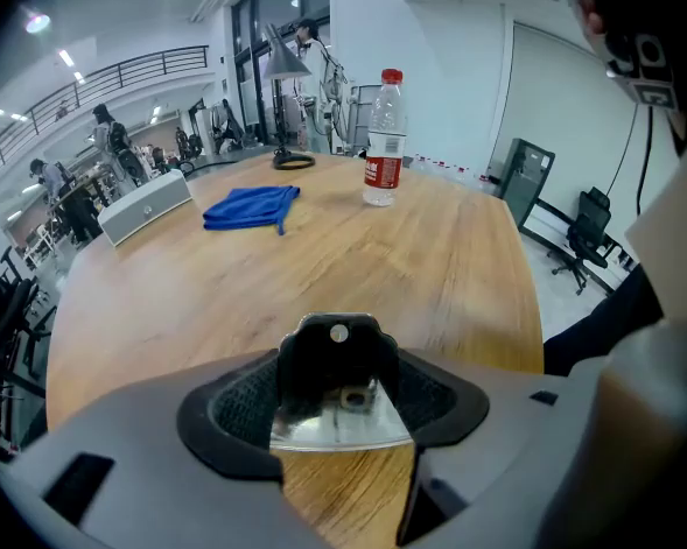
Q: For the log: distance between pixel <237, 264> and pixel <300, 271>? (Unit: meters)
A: Approx. 0.085 m.
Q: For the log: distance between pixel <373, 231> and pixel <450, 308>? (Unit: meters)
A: Approx. 0.149 m.
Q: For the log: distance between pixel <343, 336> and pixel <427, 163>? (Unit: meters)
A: Approx. 2.597 m.
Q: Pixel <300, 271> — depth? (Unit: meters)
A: Approx. 0.197 m.
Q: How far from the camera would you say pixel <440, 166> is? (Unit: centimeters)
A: Approx. 186.3 cm.
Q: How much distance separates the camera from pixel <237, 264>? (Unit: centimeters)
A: Approx. 20.1 cm.
